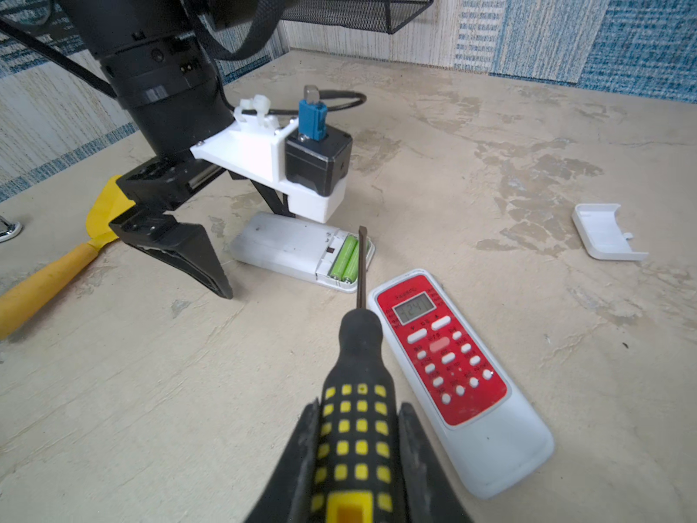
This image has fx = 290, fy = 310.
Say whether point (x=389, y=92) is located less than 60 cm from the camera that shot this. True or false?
true
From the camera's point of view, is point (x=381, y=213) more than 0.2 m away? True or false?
true
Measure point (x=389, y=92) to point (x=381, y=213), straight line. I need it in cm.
~27.5 cm
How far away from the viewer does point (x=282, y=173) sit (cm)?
Maybe 17.7 cm.
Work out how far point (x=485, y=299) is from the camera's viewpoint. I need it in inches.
Somewhere near 8.9 in.
